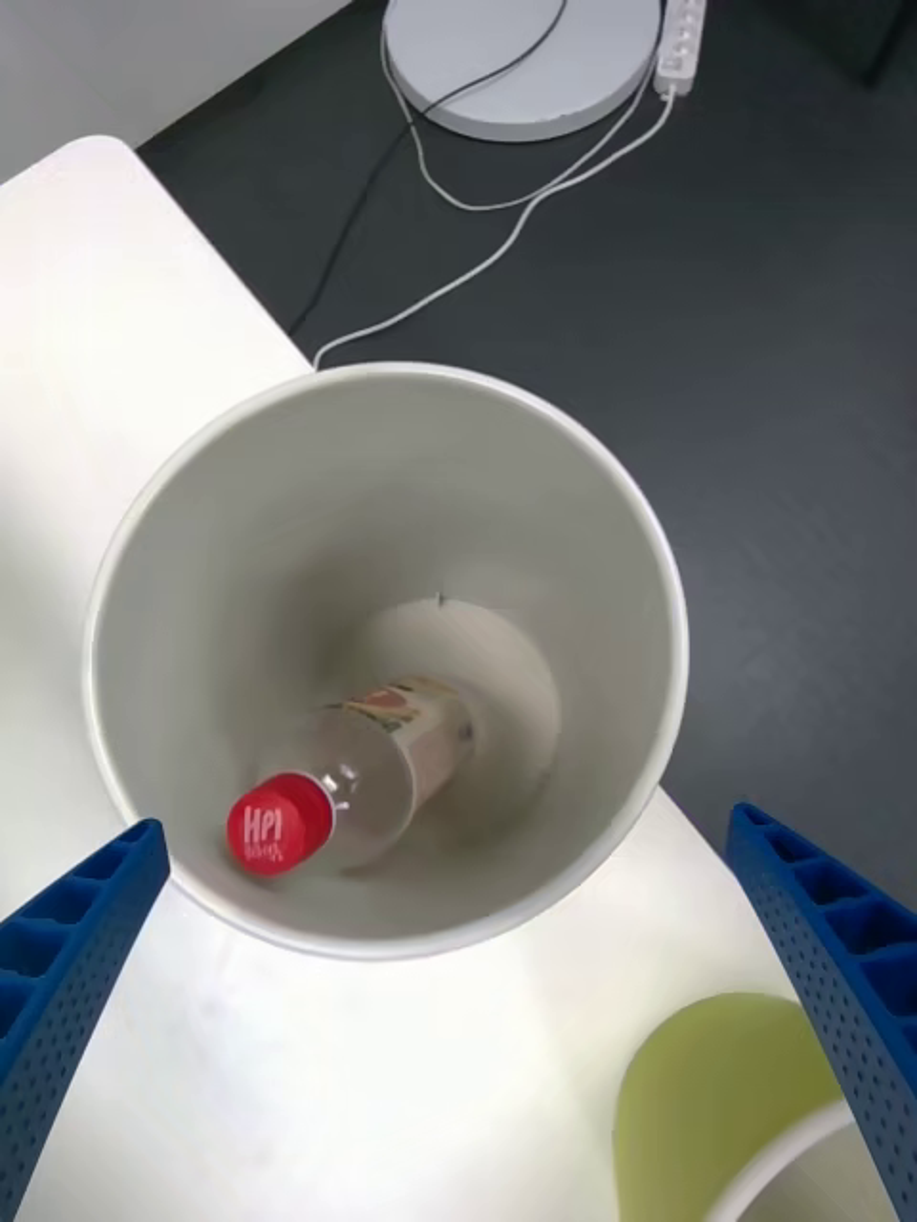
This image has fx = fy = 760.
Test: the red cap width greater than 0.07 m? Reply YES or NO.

NO.

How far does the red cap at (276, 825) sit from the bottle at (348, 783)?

0.039 m.

